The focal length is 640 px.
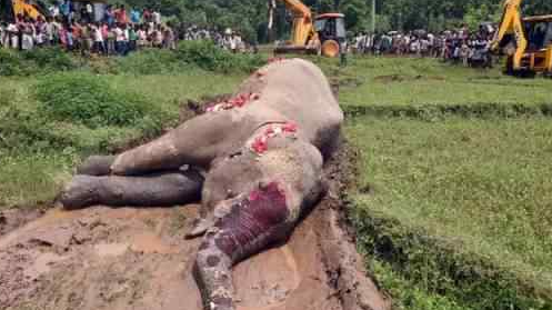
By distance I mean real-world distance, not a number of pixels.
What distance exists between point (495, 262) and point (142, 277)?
2.95 metres

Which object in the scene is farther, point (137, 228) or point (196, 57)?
point (196, 57)

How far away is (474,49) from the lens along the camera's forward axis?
2688 centimetres

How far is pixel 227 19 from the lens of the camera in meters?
54.8

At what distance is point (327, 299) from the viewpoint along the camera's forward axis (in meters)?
5.42

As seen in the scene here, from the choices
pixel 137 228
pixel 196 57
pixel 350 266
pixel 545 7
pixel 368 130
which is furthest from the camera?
pixel 545 7

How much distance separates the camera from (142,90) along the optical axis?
45.1ft

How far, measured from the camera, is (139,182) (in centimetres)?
729

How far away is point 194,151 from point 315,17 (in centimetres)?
2604

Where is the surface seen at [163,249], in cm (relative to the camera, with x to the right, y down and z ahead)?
(-111, 93, 628)

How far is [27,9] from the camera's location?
78.1 feet

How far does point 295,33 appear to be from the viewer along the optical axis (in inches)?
1206

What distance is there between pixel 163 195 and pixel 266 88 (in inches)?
76.2

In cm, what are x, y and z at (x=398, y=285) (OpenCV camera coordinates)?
(103, 110, 544)

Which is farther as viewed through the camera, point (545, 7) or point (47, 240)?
point (545, 7)

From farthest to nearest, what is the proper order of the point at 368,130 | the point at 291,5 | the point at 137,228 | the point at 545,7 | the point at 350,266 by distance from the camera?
the point at 545,7 → the point at 291,5 → the point at 368,130 → the point at 137,228 → the point at 350,266

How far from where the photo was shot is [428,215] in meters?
6.23

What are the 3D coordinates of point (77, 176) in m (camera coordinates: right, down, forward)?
(-2.36, 0.25, 7.49)

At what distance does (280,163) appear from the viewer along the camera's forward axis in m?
6.42

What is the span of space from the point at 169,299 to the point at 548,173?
5120mm

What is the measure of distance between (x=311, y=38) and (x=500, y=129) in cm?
1981

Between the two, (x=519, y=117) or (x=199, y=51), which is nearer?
(x=519, y=117)

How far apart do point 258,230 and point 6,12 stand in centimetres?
2360
